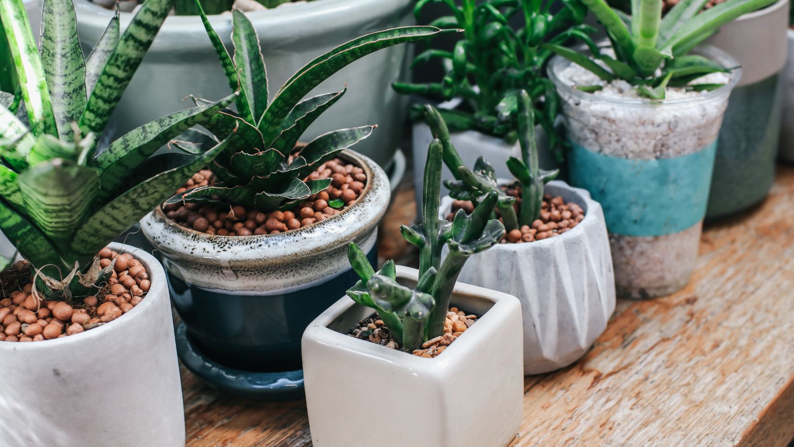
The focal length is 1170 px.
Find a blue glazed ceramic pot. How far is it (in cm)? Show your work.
Location: (262, 284)
Endpoints: (178, 341), (388, 201)
Span in the image = √((388 − 178)² + (341 − 201)²) = 252 px
Physical span ≈ 10.8 cm
Distance = focal length × physical span ÷ span in the image = 1170 × 10.8 ÷ 252 = 50.1 cm
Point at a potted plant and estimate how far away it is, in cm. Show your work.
Location: (267, 222)
Endpoints: (226, 391), (318, 57)
Span in the image = √((318 − 226)² + (391 − 57)²) = 346 px
Physical span ≈ 14.9 cm
Distance = focal length × physical span ÷ span in the image = 1170 × 14.9 ÷ 346 = 50.4 cm
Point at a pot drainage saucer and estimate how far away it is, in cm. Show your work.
Location: (238, 377)
Endpoints: (176, 351), (302, 398)
Span in the image = √((302 − 176)² + (398 − 351)²) = 134 px
Physical span ≈ 5.9 cm
Distance = focal length × physical span ÷ span in the image = 1170 × 5.9 ÷ 134 = 51.5 cm
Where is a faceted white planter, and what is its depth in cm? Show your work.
Location: (553, 284)
Endpoints: (549, 183), (558, 368)
Span in the image = √((558 − 549)² + (368 − 183)²) = 185 px
Physical span ≈ 8.3 cm
Distance = focal length × physical span ÷ span in the image = 1170 × 8.3 ÷ 185 = 52.5 cm
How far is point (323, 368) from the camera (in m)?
0.459
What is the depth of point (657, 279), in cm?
59.9
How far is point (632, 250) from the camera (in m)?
0.592
